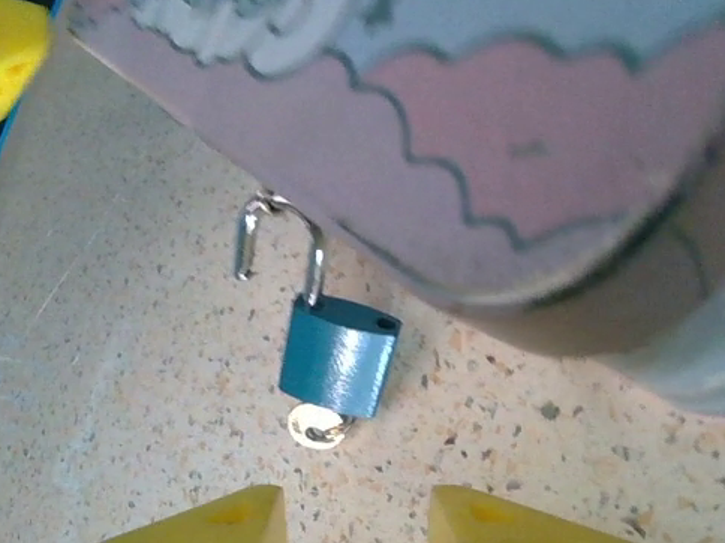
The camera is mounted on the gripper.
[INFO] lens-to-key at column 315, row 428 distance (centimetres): 15
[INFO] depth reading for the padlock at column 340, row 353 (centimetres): 13
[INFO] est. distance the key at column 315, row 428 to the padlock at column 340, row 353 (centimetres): 3
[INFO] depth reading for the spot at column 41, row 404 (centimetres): 28
